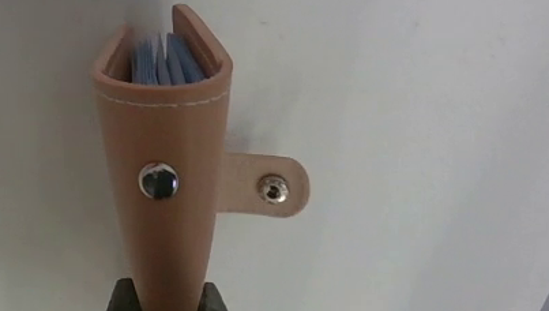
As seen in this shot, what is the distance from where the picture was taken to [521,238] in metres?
0.390

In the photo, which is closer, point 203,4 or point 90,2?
point 90,2

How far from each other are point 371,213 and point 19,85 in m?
0.171

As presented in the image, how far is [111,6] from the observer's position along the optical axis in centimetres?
15.5

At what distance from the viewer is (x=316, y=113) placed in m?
0.224

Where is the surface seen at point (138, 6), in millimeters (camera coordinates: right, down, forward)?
(-37, -40, 161)

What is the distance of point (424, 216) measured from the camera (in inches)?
11.90

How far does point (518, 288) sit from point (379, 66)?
255mm

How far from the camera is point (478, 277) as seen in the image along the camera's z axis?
37.1cm

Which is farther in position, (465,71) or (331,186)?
(465,71)

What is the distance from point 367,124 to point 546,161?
175 millimetres

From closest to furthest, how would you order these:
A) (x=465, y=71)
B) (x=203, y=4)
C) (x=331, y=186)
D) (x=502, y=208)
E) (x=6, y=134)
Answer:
(x=6, y=134), (x=203, y=4), (x=331, y=186), (x=465, y=71), (x=502, y=208)

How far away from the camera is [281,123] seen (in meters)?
0.213

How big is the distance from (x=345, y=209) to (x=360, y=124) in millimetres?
38

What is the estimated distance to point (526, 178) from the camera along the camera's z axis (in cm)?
36.2

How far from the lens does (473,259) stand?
0.358 metres

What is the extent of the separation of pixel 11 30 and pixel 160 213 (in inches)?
2.74

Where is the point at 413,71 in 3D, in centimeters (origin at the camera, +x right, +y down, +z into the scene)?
(5.4, -3.3, 25.4)

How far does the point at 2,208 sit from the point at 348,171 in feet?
0.465

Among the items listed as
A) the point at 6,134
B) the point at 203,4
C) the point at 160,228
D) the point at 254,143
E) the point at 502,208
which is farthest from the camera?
the point at 502,208

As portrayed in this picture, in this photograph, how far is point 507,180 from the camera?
0.347 meters

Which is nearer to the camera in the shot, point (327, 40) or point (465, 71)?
point (327, 40)

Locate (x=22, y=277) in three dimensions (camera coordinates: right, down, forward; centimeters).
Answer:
(-7.4, 3.6, 16.2)
